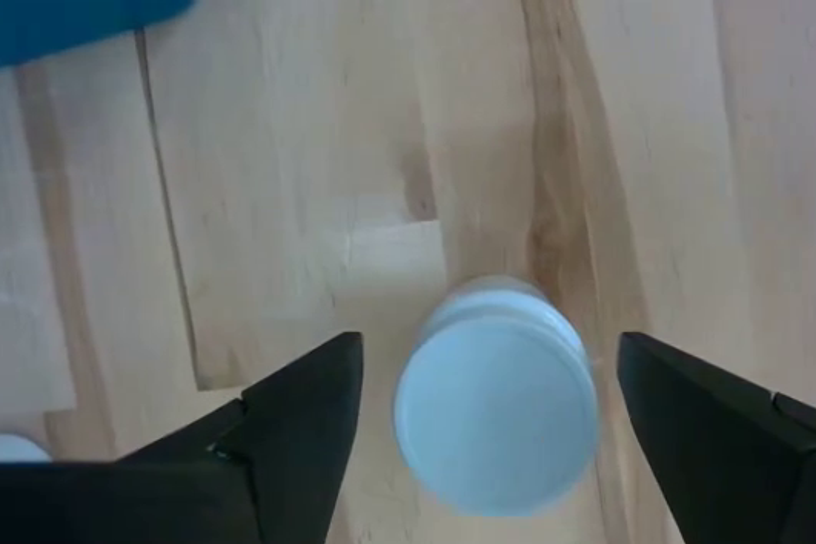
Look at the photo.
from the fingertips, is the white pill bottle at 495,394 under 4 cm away Yes.
